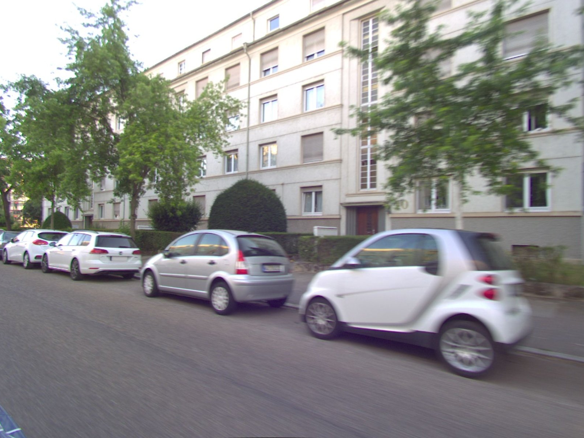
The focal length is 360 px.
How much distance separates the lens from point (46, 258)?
38.8 ft

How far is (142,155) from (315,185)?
992 centimetres

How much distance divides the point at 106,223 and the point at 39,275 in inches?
1139

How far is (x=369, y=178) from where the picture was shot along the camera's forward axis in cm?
2240

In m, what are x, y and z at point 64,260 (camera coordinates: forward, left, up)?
(10.71, 6.91, -1.22)

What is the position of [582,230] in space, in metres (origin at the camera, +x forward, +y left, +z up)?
(13.72, -10.44, -0.41)

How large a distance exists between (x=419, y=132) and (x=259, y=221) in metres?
8.76

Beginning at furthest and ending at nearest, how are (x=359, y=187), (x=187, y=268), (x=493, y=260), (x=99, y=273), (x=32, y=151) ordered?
(x=32, y=151)
(x=359, y=187)
(x=99, y=273)
(x=187, y=268)
(x=493, y=260)

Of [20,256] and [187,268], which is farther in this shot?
[20,256]

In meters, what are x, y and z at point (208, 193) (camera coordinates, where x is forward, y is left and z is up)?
(27.21, 6.32, 1.85)

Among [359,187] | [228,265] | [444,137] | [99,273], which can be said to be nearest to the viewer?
[228,265]

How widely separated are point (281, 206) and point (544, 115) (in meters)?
11.7

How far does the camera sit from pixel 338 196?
65.9 feet

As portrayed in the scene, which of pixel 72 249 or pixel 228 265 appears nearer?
pixel 228 265

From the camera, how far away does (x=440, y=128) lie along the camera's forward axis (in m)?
9.21

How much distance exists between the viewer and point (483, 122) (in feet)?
28.9

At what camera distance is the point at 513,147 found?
8576 millimetres

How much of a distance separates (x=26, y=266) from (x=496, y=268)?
14813mm

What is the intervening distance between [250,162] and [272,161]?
1558 millimetres

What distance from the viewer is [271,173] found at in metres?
23.3

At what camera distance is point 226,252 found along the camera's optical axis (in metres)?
6.51

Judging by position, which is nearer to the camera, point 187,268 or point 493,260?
point 493,260

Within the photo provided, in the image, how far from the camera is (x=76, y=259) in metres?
9.99
